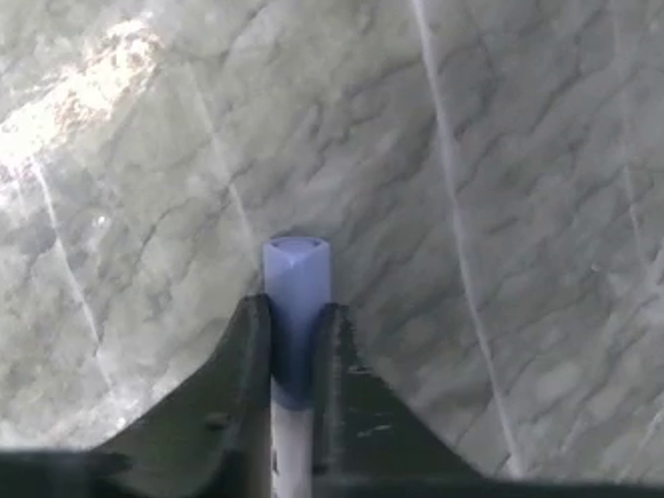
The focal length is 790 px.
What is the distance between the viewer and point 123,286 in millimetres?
151

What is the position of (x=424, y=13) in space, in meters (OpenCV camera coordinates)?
(0.017, -0.042, 0.139)

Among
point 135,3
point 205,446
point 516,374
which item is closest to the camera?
point 205,446

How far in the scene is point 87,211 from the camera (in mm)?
147

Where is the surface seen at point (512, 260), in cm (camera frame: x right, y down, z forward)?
(3.5, 0.2, 15.3)

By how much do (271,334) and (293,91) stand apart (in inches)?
1.82

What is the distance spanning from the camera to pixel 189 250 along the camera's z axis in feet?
0.491

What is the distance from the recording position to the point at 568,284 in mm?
154

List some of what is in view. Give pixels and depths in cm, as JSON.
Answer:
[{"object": "blue-capped white pen", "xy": [297, 278], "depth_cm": 14.0}]

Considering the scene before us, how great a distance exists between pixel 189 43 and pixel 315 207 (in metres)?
0.038

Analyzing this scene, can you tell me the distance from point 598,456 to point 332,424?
99 mm

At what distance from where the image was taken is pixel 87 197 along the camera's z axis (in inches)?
5.76

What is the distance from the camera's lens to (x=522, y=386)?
160mm

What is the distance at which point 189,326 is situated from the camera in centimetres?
15.4

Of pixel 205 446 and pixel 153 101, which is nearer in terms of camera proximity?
pixel 205 446

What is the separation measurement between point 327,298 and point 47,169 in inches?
2.24

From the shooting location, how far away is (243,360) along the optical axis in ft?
0.362
